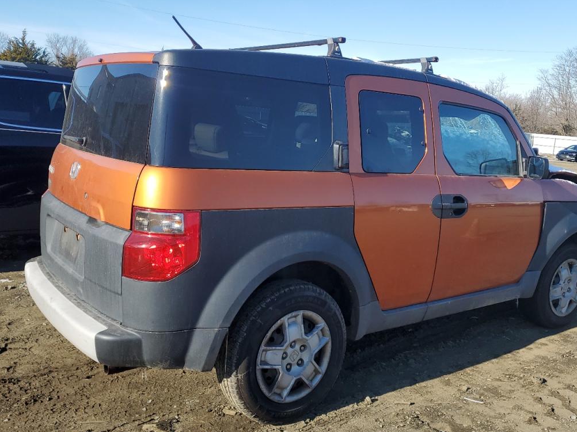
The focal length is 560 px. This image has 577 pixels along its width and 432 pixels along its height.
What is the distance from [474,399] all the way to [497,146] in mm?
1951

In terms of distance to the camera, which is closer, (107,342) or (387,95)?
(107,342)

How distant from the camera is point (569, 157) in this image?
42.0m

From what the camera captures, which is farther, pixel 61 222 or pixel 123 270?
pixel 61 222

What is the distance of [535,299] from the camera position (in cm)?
483

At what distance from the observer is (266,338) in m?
3.04

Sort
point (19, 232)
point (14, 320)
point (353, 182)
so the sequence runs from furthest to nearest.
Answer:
point (19, 232) > point (14, 320) > point (353, 182)

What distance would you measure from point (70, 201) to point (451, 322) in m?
3.41

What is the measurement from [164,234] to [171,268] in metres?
0.17

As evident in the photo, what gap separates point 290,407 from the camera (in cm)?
320

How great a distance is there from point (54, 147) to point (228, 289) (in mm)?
3836

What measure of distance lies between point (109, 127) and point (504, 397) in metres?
3.04

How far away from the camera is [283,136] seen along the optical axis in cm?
312

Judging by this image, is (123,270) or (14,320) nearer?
(123,270)

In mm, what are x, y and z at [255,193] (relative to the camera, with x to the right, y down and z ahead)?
(-170, -118, 2923)

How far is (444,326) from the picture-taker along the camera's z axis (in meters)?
4.91

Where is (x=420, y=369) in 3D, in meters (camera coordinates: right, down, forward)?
(0.97, 1.13, 4.01)

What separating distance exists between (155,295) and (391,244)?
1539 millimetres

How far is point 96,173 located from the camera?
10.1 ft

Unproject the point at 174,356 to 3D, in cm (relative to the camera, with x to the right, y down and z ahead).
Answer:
(-57, 71, 281)

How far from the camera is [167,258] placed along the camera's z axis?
270 cm

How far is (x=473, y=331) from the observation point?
487 cm

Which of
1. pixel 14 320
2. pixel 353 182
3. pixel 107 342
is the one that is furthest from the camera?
pixel 14 320
